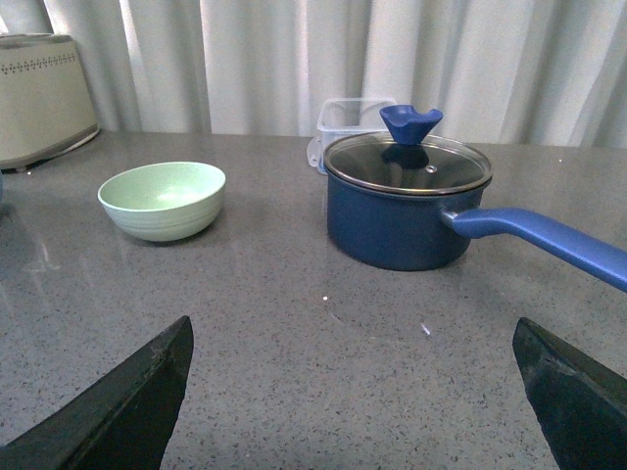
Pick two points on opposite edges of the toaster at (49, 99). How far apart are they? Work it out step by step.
Physical size ≈ 21.2 cm
Edges: (49, 34), (49, 158)
Size in pixels = 158 − 34 = 124 px
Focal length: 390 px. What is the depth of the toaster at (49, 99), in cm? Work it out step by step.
Depth = focal length × physical size ÷ size in pixels = 390 × 21.2 ÷ 124 = 66.7 cm
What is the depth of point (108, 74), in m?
0.769
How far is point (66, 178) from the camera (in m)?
0.590
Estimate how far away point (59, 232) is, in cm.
45.1
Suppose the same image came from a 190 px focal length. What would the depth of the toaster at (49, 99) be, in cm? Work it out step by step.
Depth = focal length × physical size ÷ size in pixels = 190 × 21.2 ÷ 124 = 32.5 cm
